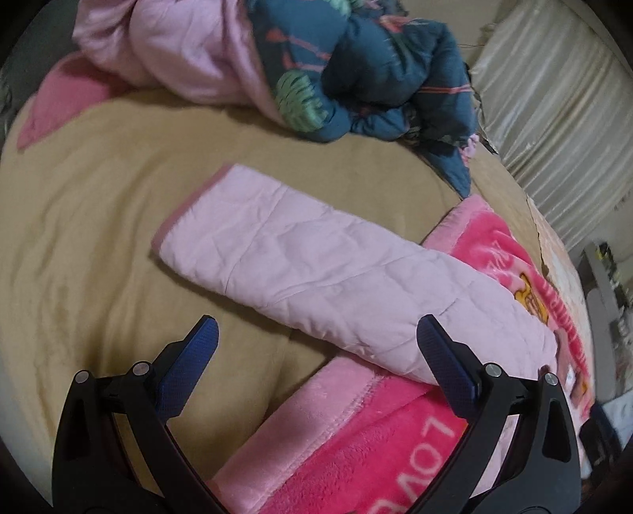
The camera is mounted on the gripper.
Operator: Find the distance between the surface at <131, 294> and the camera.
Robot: 16.1 centimeters.
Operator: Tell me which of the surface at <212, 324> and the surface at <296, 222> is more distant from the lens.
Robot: The surface at <296, 222>.
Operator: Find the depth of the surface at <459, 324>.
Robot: 19.3 centimeters.
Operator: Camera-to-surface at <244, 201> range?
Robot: 23.1 centimeters.
